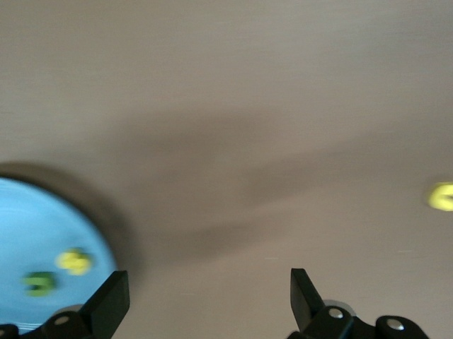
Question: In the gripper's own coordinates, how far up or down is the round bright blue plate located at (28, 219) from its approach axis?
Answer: Roughly 1.2 cm up.

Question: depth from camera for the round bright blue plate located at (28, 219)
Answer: Approximately 24.7 cm.

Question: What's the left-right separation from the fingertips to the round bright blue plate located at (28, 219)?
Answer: Roughly 17.1 cm left.

